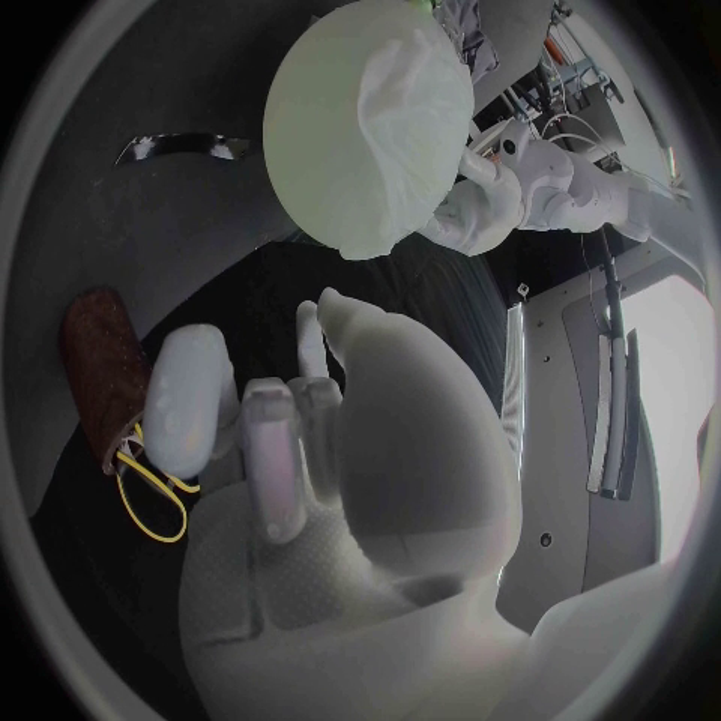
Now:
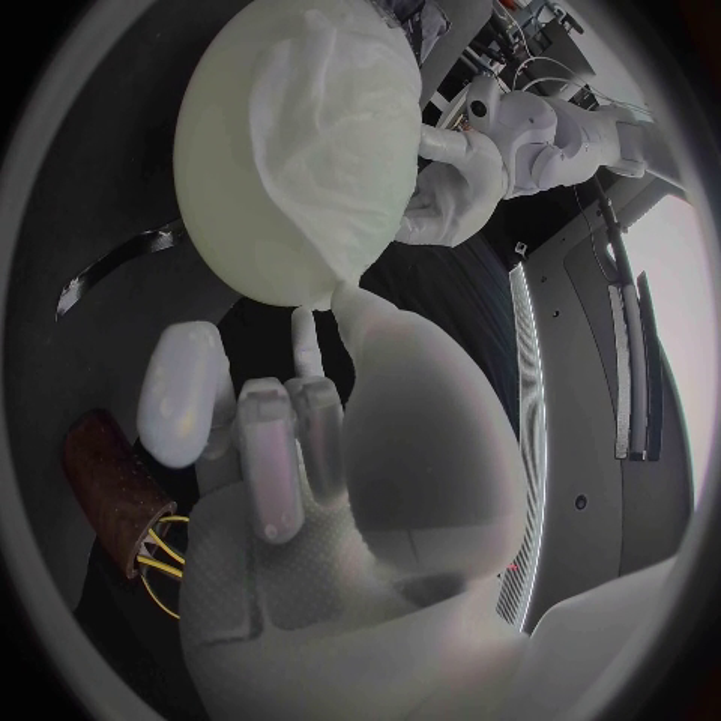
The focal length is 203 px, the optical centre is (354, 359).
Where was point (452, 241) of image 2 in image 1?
[470, 250]
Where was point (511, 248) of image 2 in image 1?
[514, 288]
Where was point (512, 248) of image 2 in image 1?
[515, 288]
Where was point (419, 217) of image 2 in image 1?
[447, 222]
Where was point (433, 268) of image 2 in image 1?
[438, 283]
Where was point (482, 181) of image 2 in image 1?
[503, 207]
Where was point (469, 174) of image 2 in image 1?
[493, 199]
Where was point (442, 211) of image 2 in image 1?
[465, 223]
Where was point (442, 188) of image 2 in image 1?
[468, 204]
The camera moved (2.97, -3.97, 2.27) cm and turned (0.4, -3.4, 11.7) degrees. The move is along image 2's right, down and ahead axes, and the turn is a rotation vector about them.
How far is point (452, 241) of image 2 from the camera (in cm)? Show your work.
Same point in image 1: (470, 250)
Lens distortion: too large to triangulate
Depth ≈ 21.3 cm
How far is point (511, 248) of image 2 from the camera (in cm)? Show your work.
Same point in image 1: (514, 288)
Lens distortion: too large to triangulate
Depth ≈ 194.7 cm
